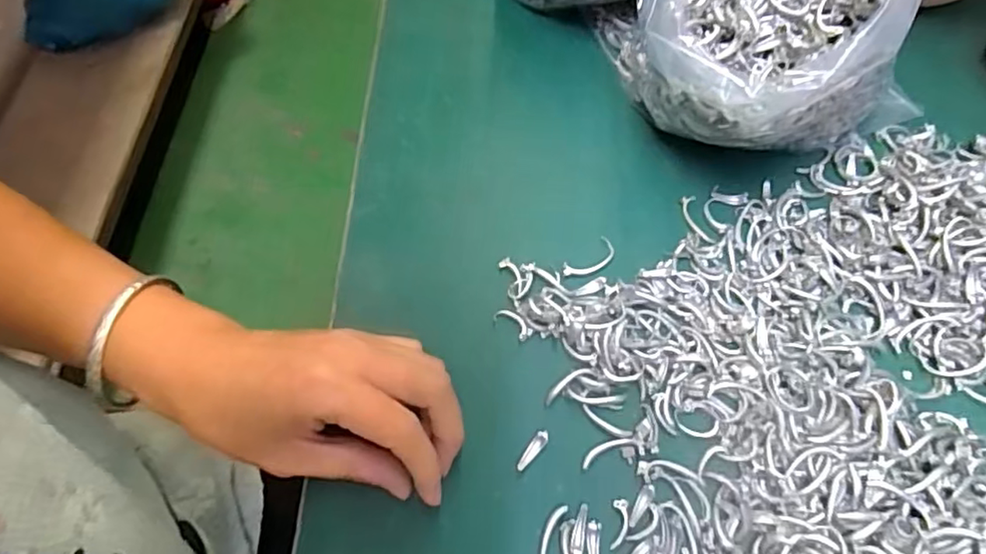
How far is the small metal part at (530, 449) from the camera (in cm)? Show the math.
Edge pixels: (546, 431), (516, 472)
Actual size ≈ 2.3 cm
Apparent size = √((546 − 516)² + (472 − 431)²) = 51 px
Focal length ≈ 600 px
Depth = focal length × actual size / apparent size = 600 × 2.3 / 51 = 27.1 cm
